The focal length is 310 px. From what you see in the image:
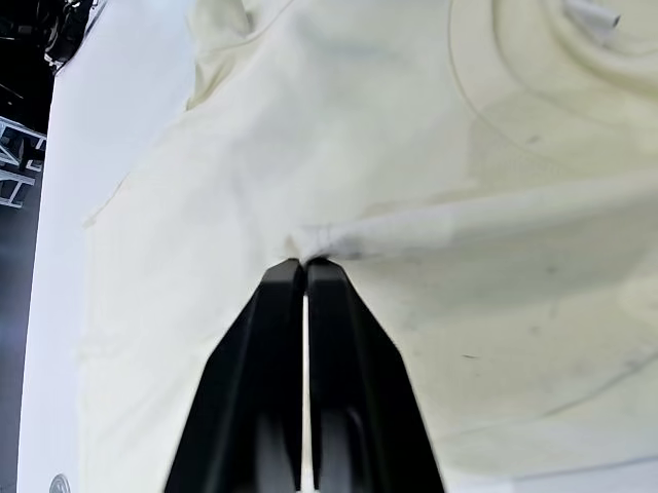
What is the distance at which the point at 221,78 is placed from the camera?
0.246 meters

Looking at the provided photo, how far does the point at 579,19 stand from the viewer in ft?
0.371

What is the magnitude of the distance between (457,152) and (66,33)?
68.2 cm

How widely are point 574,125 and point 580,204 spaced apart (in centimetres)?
3.2

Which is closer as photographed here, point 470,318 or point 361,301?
point 361,301

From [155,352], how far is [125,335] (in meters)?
0.052

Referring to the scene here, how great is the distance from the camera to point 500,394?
105mm

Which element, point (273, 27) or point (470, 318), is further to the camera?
point (273, 27)

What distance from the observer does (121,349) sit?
0.269 m

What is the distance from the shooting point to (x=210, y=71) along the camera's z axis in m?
0.254

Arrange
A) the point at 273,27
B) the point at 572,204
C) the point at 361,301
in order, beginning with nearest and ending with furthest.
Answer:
the point at 361,301
the point at 572,204
the point at 273,27

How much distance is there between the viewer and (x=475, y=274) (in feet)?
0.360

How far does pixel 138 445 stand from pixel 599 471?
0.275m

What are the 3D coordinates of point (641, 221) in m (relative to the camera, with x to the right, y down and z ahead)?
(0.091, -0.011, 0.090)

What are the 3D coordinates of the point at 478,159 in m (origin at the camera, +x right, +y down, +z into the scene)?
(0.060, -0.039, 0.123)

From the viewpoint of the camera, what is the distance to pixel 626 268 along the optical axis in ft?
0.297

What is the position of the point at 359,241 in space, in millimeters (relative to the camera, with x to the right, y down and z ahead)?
(13, -7, 123)

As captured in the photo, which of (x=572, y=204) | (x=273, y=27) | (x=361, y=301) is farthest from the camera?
(x=273, y=27)

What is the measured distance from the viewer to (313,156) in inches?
7.02

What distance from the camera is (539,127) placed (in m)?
0.115

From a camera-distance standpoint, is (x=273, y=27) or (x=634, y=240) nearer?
(x=634, y=240)

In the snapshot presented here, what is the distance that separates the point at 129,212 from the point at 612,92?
0.348 meters

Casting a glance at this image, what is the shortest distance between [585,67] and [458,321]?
0.102m
